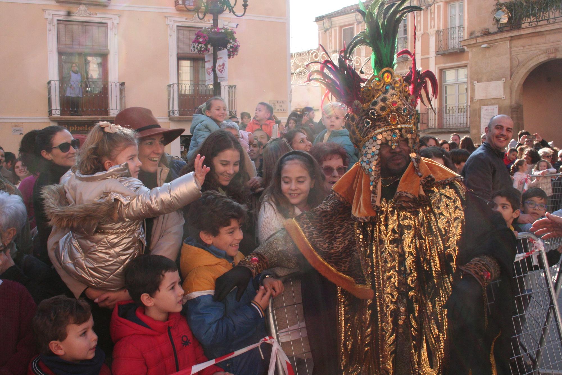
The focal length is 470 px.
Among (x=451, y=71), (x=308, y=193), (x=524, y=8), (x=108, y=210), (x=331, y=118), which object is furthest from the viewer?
(x=451, y=71)

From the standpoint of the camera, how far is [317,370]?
2.75m

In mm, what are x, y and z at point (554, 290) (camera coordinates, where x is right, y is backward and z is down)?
(1846, -3191, 696)

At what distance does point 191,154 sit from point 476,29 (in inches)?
661

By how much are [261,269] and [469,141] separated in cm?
744

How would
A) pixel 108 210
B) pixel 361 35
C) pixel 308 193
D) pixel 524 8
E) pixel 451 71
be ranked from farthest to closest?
pixel 451 71, pixel 524 8, pixel 308 193, pixel 361 35, pixel 108 210

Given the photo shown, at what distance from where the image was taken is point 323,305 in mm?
2787

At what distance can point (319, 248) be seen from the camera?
2.71 m

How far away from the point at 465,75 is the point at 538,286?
21371 millimetres

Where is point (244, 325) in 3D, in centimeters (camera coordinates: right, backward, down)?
(-20, -257, 75)

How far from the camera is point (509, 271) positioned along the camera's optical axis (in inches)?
96.2

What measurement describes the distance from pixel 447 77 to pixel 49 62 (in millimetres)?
17499

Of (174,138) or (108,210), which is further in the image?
(174,138)

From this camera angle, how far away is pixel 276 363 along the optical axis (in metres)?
2.71

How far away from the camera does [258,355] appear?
2766mm

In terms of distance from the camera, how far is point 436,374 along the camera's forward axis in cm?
243

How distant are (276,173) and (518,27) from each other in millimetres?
17400

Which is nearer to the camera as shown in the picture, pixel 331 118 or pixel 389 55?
pixel 389 55

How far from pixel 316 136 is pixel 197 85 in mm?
11844

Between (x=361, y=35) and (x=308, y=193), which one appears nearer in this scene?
(x=361, y=35)

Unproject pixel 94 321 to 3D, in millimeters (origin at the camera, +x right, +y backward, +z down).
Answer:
(-1075, -2723, 770)

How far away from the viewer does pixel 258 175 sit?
559 cm

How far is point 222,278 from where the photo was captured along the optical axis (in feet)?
8.38
